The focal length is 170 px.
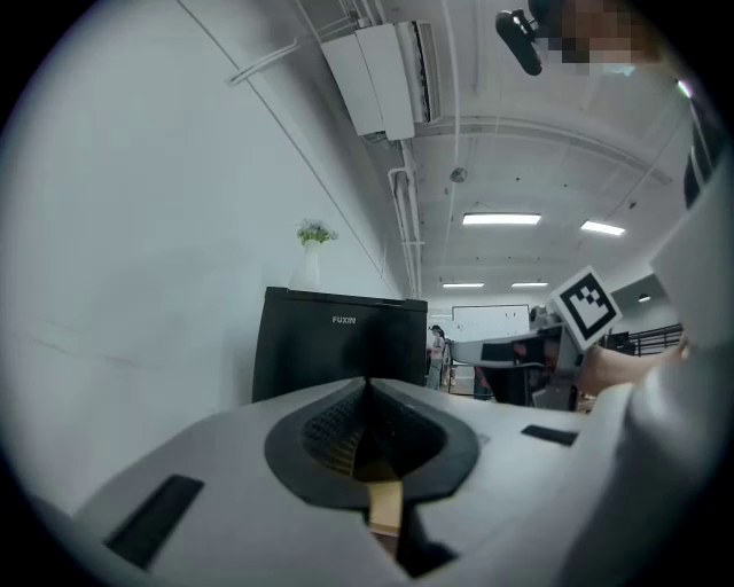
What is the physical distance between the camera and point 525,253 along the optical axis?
3742mm

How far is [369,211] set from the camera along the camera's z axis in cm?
235.0

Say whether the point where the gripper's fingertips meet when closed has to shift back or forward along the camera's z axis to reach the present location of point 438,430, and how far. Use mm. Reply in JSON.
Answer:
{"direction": "back", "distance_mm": 55}

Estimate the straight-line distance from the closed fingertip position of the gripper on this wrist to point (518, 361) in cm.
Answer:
14.4

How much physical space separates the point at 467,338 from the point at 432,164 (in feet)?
9.382

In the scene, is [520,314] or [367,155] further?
[520,314]

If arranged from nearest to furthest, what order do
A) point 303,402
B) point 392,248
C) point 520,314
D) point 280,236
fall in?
point 303,402, point 280,236, point 520,314, point 392,248

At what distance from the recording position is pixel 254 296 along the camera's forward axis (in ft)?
2.093

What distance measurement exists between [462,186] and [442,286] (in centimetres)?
378.9

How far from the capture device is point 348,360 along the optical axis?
37.7 centimetres

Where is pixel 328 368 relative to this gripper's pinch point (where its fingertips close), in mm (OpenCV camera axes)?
(-95, 116, 259)

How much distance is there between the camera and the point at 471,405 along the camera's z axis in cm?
6.5

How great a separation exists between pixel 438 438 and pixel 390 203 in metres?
3.435

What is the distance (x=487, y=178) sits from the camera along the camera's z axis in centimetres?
220.3

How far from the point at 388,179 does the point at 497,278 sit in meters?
5.060

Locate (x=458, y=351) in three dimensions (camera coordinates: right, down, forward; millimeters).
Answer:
(103, 66, 179)

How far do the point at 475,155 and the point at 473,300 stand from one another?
4.773 m

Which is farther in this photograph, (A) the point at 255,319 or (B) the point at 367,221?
(B) the point at 367,221

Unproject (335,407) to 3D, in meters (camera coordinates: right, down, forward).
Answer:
(-0.016, 0.057, 0.076)

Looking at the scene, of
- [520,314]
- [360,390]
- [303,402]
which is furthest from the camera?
[520,314]

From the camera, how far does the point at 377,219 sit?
280.0 cm

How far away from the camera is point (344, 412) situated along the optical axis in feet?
0.273

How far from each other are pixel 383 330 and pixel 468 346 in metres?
0.243

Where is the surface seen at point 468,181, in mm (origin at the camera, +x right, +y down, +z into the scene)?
(1715, -1907, 2394)

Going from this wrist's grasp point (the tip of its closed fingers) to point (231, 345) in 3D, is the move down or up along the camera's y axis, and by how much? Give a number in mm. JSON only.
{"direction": "down", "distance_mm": 137}

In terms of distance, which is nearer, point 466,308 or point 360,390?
point 360,390

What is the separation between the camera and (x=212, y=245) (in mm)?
464
